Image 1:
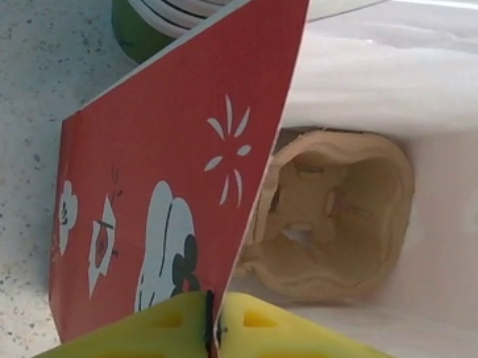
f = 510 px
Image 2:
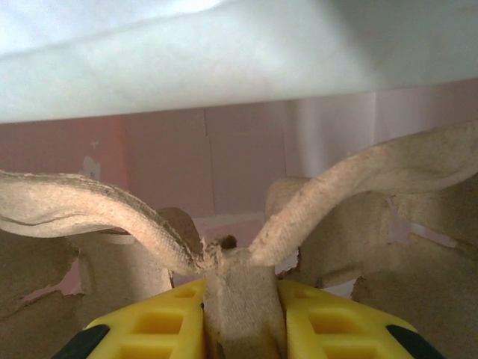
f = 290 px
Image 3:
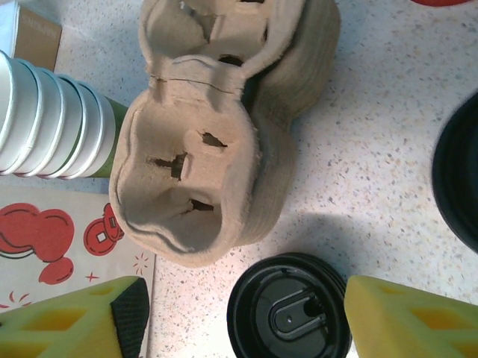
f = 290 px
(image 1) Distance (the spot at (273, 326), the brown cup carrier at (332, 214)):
0.255 m
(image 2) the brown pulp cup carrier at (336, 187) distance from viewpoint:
0.067 m
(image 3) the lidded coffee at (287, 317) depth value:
0.219 m
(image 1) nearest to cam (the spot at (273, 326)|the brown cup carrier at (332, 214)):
the spot at (273, 326)
